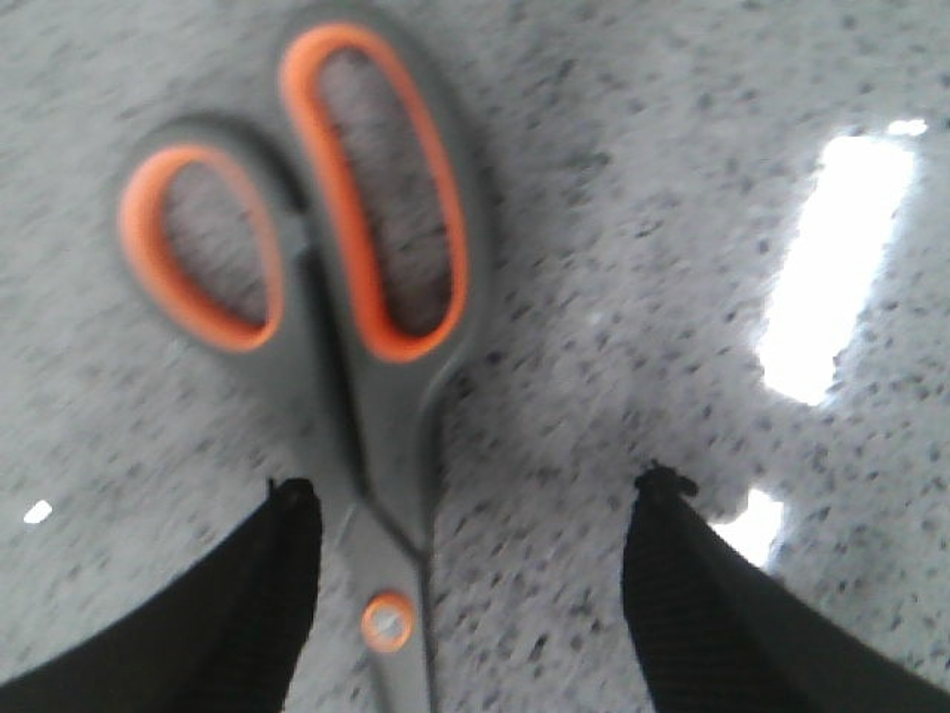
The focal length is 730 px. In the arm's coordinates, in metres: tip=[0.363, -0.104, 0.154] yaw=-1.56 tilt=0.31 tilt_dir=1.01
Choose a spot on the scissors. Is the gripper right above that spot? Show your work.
Scissors: at (358, 382)
Going straight down, the gripper lands at: (516, 456)
Gap right in the picture ≈ -0.032 m
Gap up in the picture ≈ 0.014 m
Picture right, in the arm's axes = (cos(yaw), sin(yaw)) = (cos(-1.56), sin(-1.56)) = (0.011, -1.000)
Picture up, in the arm's axes = (-sin(yaw), cos(yaw)) = (1.000, 0.011)
Move = gap right × picture right + gap up × picture up = -0.032 × (0.011, -1.000) + 0.014 × (1.000, 0.011) = (0.014, 0.032) m
New position = tip + move = (0.363, -0.104) + (0.014, 0.032) = (0.377, -0.072) m
Length of the move = √(0.014² + 0.032²) = 0.035 m
Lined up (within 0.02 m)? 0.035 ≥ 0.02, so no
